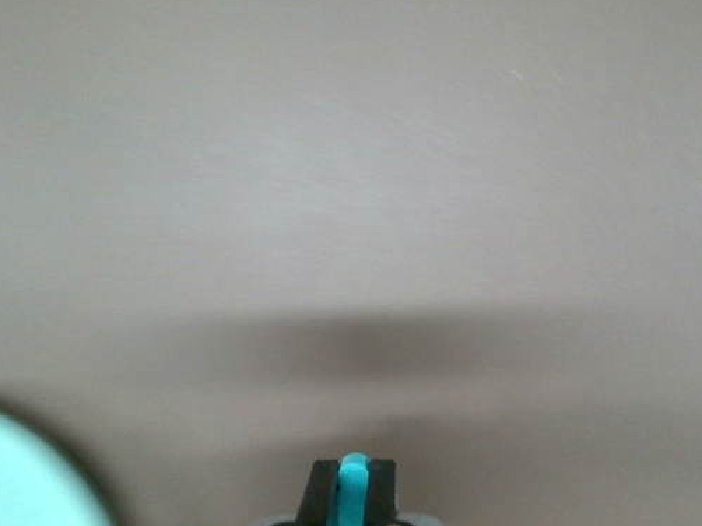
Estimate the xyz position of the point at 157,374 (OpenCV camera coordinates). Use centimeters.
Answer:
(-8.8, 5.1, 25.0)

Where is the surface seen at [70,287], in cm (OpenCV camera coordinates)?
(-12.6, 1.1, 25.0)

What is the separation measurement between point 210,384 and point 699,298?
0.234 meters

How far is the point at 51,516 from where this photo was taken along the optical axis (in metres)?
0.241

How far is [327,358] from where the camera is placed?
0.818 feet

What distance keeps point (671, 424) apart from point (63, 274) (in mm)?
293

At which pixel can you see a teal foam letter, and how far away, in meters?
(353,505), 0.150 meters

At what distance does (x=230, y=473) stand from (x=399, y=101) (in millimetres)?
188

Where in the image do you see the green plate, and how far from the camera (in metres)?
(4,505), 0.243 metres

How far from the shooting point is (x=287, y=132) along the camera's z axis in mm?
249

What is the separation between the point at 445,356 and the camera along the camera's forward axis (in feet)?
0.816

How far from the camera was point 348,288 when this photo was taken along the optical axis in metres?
0.249

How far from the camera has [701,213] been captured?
247mm

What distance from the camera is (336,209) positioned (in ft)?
0.817

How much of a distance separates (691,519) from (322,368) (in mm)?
196

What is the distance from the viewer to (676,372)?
0.811 feet
